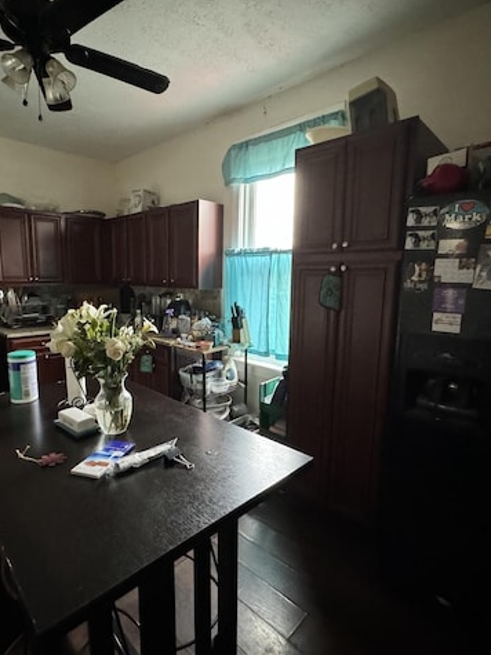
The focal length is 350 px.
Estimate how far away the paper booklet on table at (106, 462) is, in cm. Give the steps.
Opposite edges: (82, 477), (128, 441)
Physical span: about 17.5 cm
Span in pixels = sqrt((128 - 82)^2 + (477 - 441)^2) = 58 px
Distance = focal length * physical span / span in pixels = 350 * 17.5 / 58 = 105.6 cm
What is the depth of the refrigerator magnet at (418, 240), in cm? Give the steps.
Opposite edges: (405, 240), (436, 240)
Physical span: about 13.2 cm
Span in pixels = 436 - 405 = 31 px
Distance = focal length * physical span / span in pixels = 350 * 13.2 / 31 = 149.0 cm
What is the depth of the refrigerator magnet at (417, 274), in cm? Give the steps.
Opposite edges: (417, 260), (417, 292)
Physical span: about 13.2 cm
Span in pixels = 292 - 260 = 32 px
Distance = focal length * physical span / span in pixels = 350 * 13.2 / 32 = 144.4 cm
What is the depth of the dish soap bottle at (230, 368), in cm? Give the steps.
Opposite edges: (229, 351), (232, 385)
Physical span: about 28.3 cm
Span in pixels = sqrt((232 - 229)^2 + (385 - 351)^2) = 34 px
Distance = focal length * physical span / span in pixels = 350 * 28.3 / 34 = 291.3 cm
